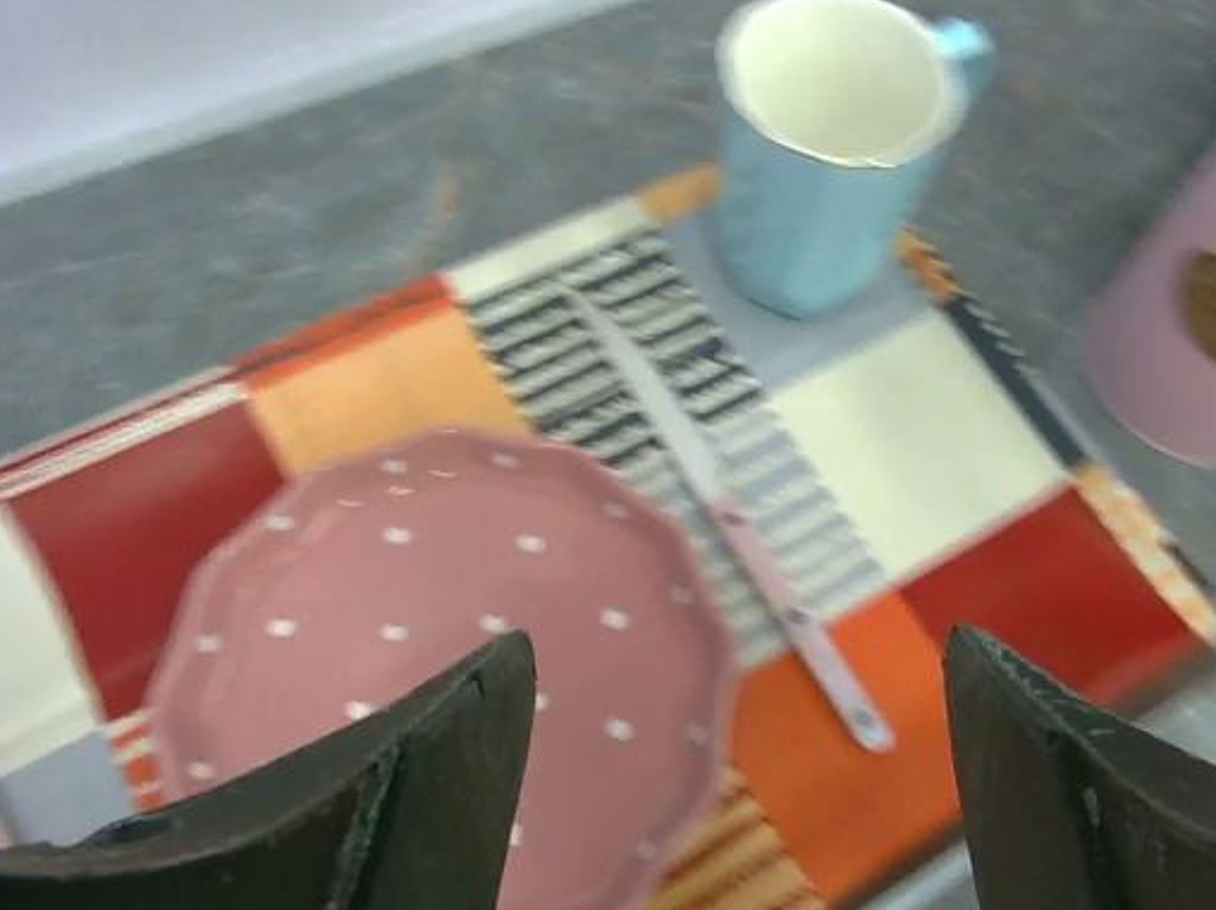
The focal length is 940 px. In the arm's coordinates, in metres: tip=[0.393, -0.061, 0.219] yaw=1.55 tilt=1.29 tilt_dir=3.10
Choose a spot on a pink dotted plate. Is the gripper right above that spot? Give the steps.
Pink dotted plate: pixel (407, 552)
Where the gripper would land: (710, 800)
Gap right in the image ≈ -0.115 m
Gap up in the image ≈ 0.090 m
Image right, in the arm's axes = (cos(yaw), sin(yaw)) = (cos(1.55), sin(1.55)) = (0.021, 1.000)
Image up, in the arm's axes = (-sin(yaw), cos(yaw)) = (-1.000, 0.021)
Move = gap right * image right + gap up * image up = -0.115 * (0.021, 1.000) + 0.090 * (-1.000, 0.021) = (-0.092, -0.113) m
Goal = tip + move = (0.393, -0.061) + (-0.092, -0.113) = (0.301, -0.174) m
Distance to move = sqrt((-0.092)^2 + (-0.113)^2) = 0.146 m
Lined up (within 0.02 m)? 0.146 >= 0.02, so no
